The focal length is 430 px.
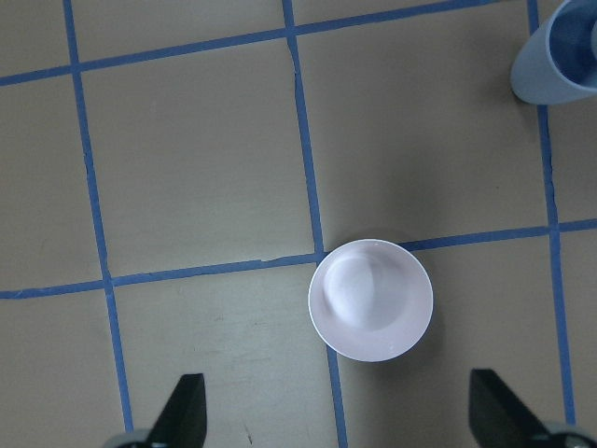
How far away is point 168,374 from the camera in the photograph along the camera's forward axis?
48.7 cm

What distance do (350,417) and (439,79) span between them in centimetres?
37.0

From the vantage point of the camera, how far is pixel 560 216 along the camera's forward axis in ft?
1.442

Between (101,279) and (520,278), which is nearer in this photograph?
(520,278)

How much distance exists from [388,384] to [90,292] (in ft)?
1.137

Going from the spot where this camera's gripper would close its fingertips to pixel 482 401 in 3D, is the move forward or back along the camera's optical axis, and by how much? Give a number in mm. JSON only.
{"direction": "back", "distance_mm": 25}

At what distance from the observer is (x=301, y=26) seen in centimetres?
45.1

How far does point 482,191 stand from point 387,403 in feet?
0.809

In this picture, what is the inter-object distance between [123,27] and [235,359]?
382mm

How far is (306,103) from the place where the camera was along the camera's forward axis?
455 mm

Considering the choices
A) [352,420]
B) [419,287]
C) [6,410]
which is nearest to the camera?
[419,287]

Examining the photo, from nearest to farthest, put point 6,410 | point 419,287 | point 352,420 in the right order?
point 419,287
point 352,420
point 6,410

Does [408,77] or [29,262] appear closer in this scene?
[408,77]

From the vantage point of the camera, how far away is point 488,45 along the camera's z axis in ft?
1.429

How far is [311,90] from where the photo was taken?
0.453 metres

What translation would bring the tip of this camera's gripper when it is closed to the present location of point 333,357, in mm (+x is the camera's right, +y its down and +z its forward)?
(23, 85, 309)

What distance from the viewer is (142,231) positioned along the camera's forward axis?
479 millimetres

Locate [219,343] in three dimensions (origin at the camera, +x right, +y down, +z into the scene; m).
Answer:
(-0.090, 0.130, 0.480)

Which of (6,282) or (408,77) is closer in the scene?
(408,77)

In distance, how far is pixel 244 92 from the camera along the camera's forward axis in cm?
46.0

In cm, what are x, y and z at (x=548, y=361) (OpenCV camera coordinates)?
(25.7, 14.2, 45.0)

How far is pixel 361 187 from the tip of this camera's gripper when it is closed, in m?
0.315

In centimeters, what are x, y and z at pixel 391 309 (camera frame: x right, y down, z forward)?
(9.6, 8.9, 45.8)

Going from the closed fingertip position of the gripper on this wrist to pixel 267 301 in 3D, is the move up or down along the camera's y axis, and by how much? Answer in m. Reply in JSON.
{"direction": "down", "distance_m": 0.025}

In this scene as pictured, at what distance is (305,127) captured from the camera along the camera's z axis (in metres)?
0.456

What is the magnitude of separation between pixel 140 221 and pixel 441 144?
33.4cm

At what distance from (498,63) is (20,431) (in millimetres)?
673
